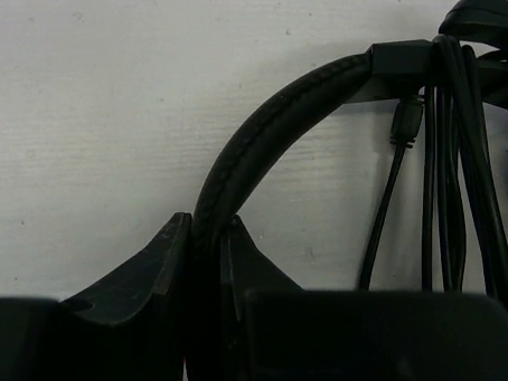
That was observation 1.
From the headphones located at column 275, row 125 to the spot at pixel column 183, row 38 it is 6 cm.
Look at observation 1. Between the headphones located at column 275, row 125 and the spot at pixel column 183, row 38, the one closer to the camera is the headphones located at column 275, row 125.
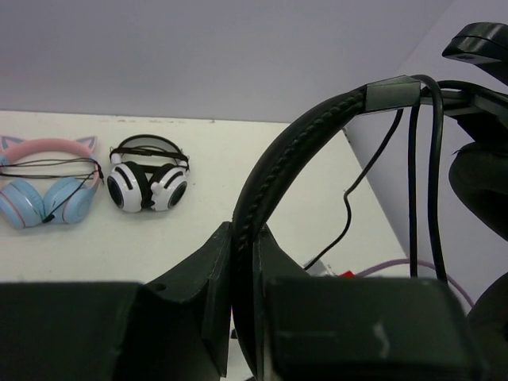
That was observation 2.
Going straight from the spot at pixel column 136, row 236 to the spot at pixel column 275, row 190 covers 56 cm.
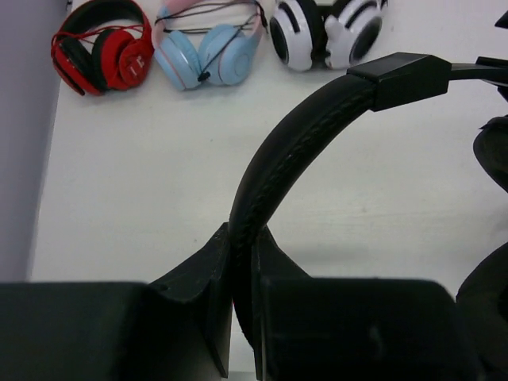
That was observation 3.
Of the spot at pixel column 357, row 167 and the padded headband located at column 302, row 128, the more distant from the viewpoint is the spot at pixel column 357, row 167.
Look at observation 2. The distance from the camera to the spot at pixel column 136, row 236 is 61 cm.
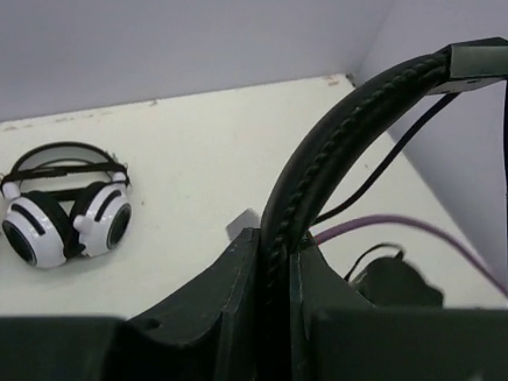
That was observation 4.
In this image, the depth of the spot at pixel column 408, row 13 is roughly 89 cm.
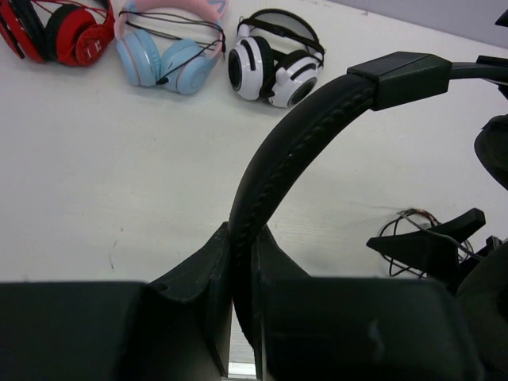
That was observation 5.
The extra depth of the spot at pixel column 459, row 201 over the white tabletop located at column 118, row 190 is 12 cm.
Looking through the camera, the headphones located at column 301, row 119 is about 10 cm away.
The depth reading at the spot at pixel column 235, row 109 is 54 cm.
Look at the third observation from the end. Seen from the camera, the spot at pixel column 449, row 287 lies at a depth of 38 cm.
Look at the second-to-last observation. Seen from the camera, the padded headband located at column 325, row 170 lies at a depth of 11 cm.
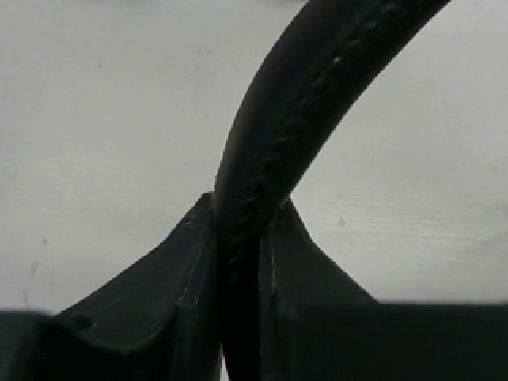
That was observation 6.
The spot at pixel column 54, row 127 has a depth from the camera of 51 cm.
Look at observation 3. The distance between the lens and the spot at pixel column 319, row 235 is 42 cm.
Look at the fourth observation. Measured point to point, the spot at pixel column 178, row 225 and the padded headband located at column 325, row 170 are 61 cm apart.
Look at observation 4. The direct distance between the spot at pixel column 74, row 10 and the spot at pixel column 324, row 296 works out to 67 cm.
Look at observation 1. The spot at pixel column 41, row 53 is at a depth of 16 cm.
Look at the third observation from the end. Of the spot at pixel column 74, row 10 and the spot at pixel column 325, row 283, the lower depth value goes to the spot at pixel column 325, row 283.
